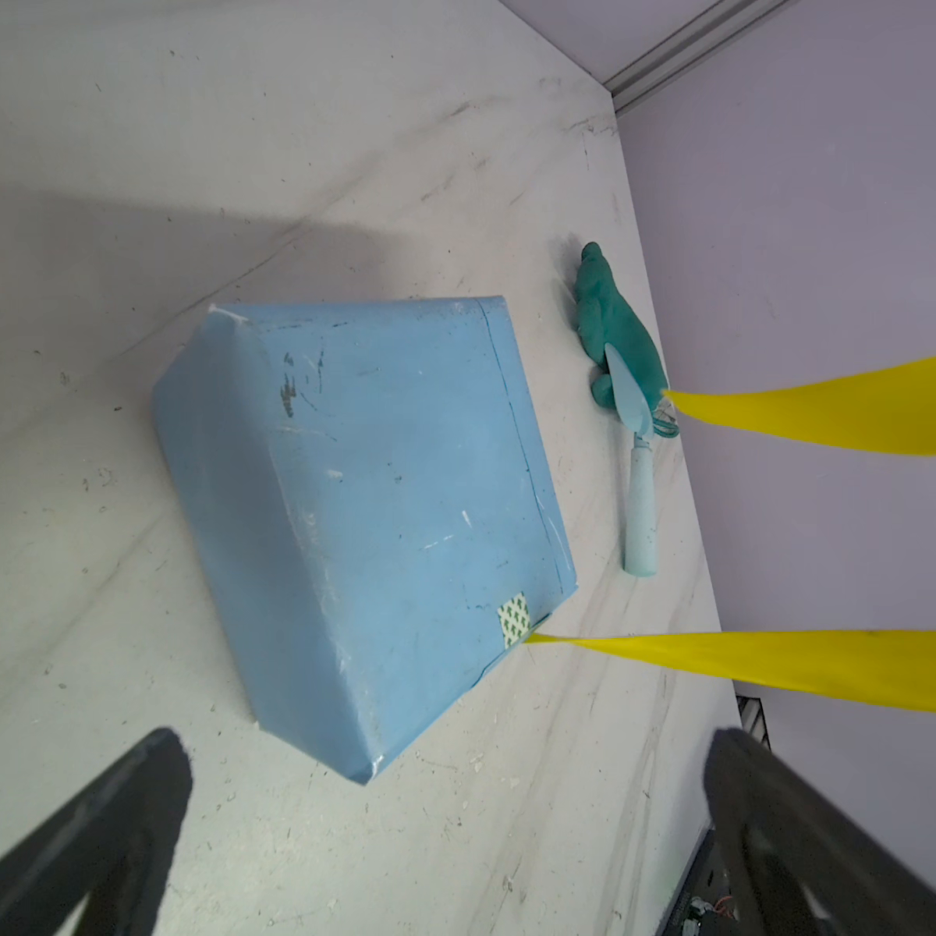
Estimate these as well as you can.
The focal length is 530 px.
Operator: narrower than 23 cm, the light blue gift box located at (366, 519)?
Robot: yes
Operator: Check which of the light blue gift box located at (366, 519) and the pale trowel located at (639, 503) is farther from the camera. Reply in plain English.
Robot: Measured from the camera, the farther of the light blue gift box located at (366, 519) and the pale trowel located at (639, 503) is the pale trowel.
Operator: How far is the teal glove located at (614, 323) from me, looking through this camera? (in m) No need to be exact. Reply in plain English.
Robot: The teal glove located at (614, 323) sits 0.50 m from the camera.
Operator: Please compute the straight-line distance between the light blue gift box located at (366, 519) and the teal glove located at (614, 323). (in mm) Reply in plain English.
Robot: Taking depth into account, the light blue gift box located at (366, 519) and the teal glove located at (614, 323) are 404 mm apart.
